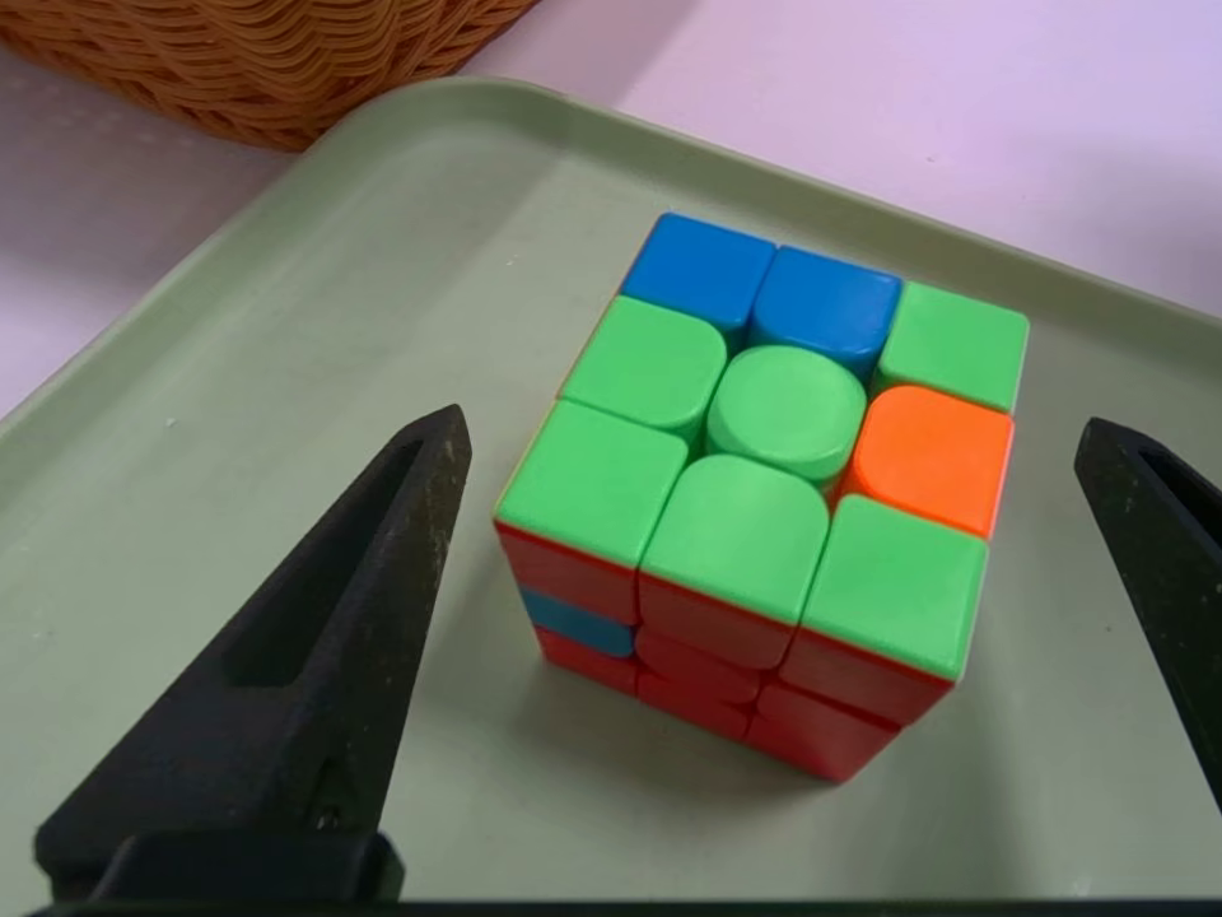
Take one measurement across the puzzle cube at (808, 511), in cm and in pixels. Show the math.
Physical span ~ 5.5 cm
Edges: (537, 432), (987, 564)
Span in pixels = sqrt((987 - 537)**2 + (564 - 432)**2) = 469 px
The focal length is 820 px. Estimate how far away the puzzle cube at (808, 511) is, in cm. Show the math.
Distance = focal length * physical span / span in pixels = 820 * 5.5 / 469 = 9.6 cm
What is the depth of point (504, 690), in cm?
14.0
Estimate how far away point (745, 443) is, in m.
0.099
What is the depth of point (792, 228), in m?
0.198
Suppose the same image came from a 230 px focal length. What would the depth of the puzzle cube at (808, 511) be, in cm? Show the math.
Distance = focal length * physical span / span in pixels = 230 * 5.5 / 469 = 2.7 cm
